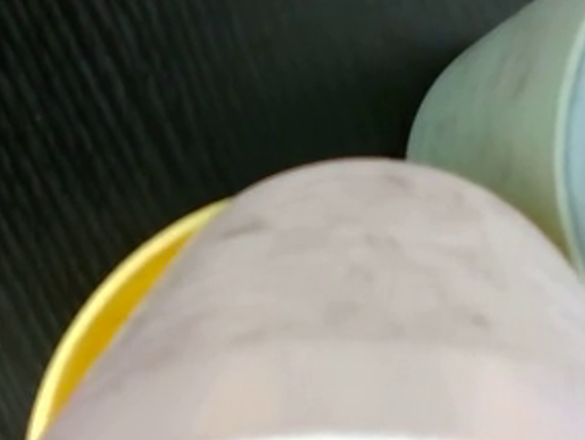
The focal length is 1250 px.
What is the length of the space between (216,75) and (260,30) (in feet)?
0.040

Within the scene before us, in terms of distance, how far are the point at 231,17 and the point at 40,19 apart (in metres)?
0.036

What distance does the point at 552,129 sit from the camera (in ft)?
0.568

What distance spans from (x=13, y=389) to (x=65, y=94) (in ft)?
0.183

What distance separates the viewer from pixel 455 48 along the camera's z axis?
0.832 feet

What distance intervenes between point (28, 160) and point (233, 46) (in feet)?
0.147

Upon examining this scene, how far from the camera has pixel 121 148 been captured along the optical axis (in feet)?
0.773

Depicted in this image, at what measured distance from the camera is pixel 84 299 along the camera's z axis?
0.768 ft

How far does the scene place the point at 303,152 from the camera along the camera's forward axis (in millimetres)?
246

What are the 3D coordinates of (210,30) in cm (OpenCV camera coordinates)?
(-1.6, -3.6, 24.0)

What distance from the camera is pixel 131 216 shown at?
0.236 meters

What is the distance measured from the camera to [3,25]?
0.229 metres

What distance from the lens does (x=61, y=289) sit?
233mm

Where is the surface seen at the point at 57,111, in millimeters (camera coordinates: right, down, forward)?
(-44, -20, 232)

